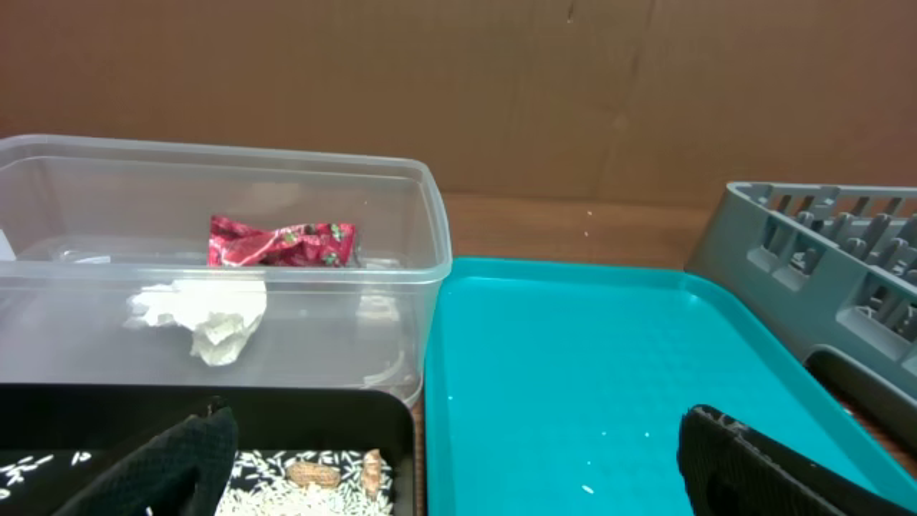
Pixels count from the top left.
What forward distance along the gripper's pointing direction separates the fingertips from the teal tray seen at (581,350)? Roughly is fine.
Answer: 23 centimetres
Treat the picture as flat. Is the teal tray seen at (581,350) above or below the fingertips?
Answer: above
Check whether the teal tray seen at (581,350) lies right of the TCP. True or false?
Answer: true
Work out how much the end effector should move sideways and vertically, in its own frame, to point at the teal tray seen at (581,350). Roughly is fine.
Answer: right by 10 centimetres, then down by 16 centimetres
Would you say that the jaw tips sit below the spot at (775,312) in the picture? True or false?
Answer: true
